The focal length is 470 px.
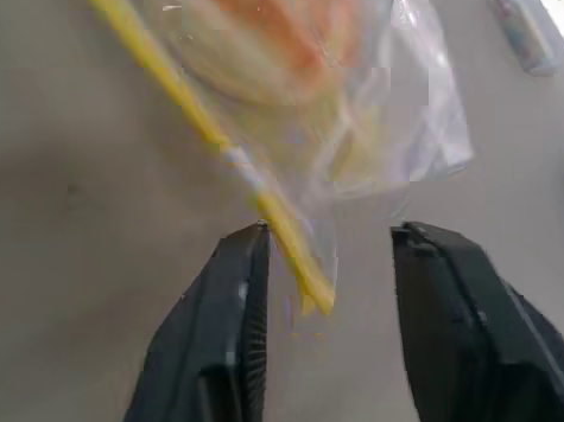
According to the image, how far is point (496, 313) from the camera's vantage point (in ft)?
0.22

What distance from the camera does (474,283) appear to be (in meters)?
0.07

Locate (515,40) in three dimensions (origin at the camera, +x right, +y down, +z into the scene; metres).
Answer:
(0.213, -0.155, 0.415)

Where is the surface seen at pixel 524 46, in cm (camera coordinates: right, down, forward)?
(21.8, -14.8, 41.1)

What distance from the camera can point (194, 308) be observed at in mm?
69

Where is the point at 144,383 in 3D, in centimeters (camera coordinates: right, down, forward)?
(-1.8, 2.3, 6.2)

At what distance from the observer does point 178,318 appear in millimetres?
69

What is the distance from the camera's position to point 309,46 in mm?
137

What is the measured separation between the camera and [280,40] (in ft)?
0.43

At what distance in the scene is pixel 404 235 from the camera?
0.09 meters

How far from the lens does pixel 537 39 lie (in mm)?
403

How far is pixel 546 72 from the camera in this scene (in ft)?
1.37
